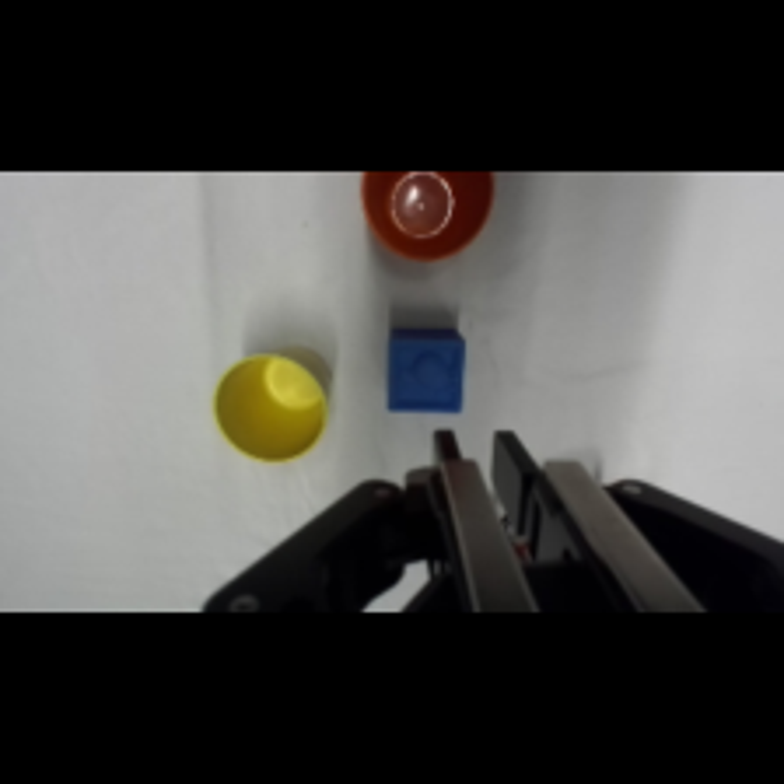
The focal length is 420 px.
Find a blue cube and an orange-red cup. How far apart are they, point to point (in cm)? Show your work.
Blue cube: pixel (428, 369), depth ≈ 32.2 cm
Orange-red cup: pixel (425, 211), depth ≈ 32.9 cm
Offset across the image ≈ 12.3 cm
Depth offset = 32.9 - 32.2 = 0.7 cm
Total distance = √(offset across the image² + depth offset²) = √(12.3² + 0.7²) = 12.3 cm
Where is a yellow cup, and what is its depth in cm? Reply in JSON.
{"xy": [271, 407], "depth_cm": 36.5}
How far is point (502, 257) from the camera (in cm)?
34.4
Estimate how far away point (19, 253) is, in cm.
34.4
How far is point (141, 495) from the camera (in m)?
0.408
